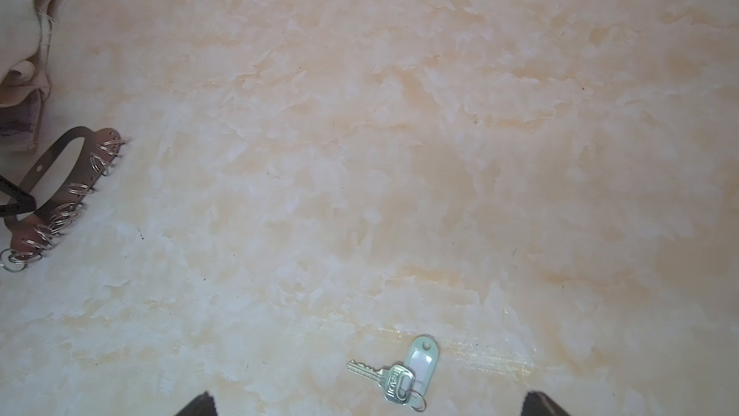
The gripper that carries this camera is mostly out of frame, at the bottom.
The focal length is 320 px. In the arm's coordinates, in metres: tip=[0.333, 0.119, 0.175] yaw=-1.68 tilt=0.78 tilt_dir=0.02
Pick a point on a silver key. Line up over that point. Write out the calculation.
Silver key: at (390, 377)
Where the gripper would land: (393, 369)
Error right in the picture ≈ -0.002 m
Error up in the picture ≈ -0.006 m
Picture right, in the arm's axes = (cos(yaw), sin(yaw)) = (cos(-1.68), sin(-1.68)) = (-0.109, -0.994)
Picture up, in the arm's axes = (-sin(yaw), cos(yaw)) = (0.994, -0.109)
Move = error right * picture right + error up * picture up = -0.002 * (-0.109, -0.994) + (-0.006) * (0.994, -0.109) = (-0.006, 0.003) m
Target = tip + move = (0.333, 0.119) + (-0.006, 0.003) = (0.327, 0.122) m
Length of the move = sqrt((-0.006)^2 + 0.003^2) = 0.007 m
Already lined up (within 0.02 m)? 0.007 < 0.02, so yes
